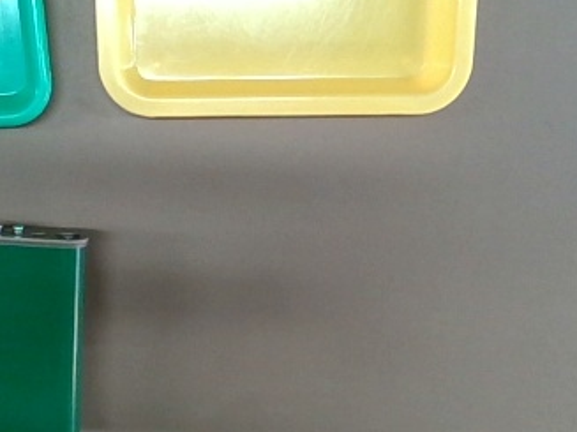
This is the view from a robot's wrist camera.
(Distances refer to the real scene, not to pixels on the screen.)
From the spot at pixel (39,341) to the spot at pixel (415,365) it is 30 cm.
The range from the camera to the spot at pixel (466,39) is 50 cm.
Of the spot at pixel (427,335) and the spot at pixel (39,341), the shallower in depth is the spot at pixel (39,341).
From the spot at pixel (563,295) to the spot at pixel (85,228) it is 39 cm.
